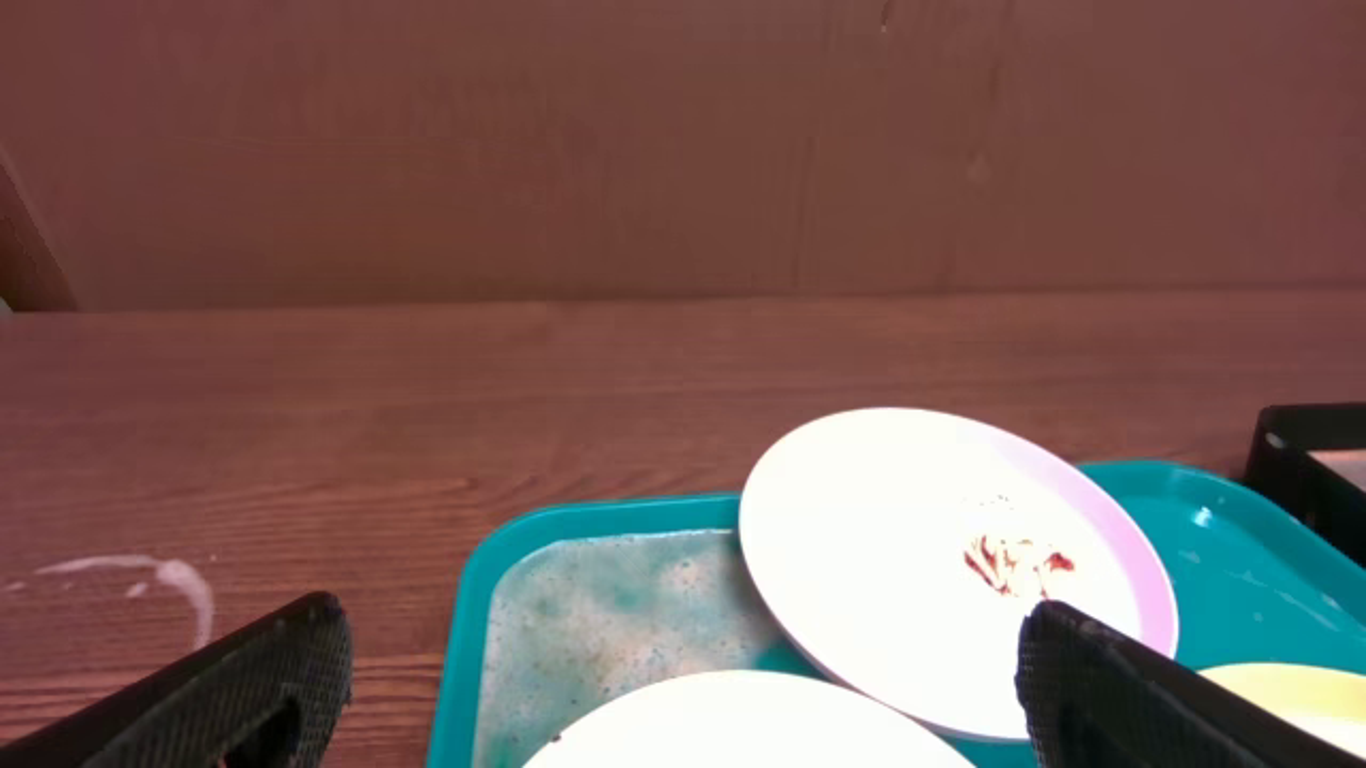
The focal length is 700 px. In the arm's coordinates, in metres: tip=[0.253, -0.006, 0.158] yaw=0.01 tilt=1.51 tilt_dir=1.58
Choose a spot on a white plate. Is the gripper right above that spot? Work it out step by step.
White plate: at (713, 717)
Where the gripper would land: below the image
Error right in the image ~ 0.013 m
Error up in the image ~ 0.066 m
Image right, in the arm's axes = (cos(yaw), sin(yaw)) = (cos(0.01), sin(0.01)) = (1.000, 0.010)
Image up, in the arm's axes = (-sin(yaw), cos(yaw)) = (-0.010, 1.000)
Move = error right * image right + error up * image up = 0.013 * (1.000, 0.010) + 0.066 * (-0.010, 1.000) = (0.012, 0.066) m
Goal = tip + move = (0.253, -0.006) + (0.012, 0.066) = (0.265, 0.060) m
Length of the move = sqrt(0.012**2 + 0.066**2) = 0.067 m
Lined up (within 0.02 m)? 0.067 >= 0.02, so no
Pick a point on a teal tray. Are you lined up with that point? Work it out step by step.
Teal tray: at (1268, 585)
Where the gripper would land: below the image
Error right in the image ~ 0.285 m
Error up in the image ~ 0.173 m
Image right, in the arm's axes = (cos(yaw), sin(yaw)) = (cos(0.01), sin(0.01)) = (1.000, 0.010)
Image up, in the arm's axes = (-sin(yaw), cos(yaw)) = (-0.010, 1.000)
Move = error right * image right + error up * image up = 0.285 * (1.000, 0.010) + 0.173 * (-0.010, 1.000) = (0.283, 0.176) m
Goal = tip + move = (0.253, -0.006) + (0.283, 0.176) = (0.536, 0.170) m
Length of the move = sqrt(0.283**2 + 0.176**2) = 0.333 m
Lined up (within 0.02 m)? 0.333 >= 0.02, so no
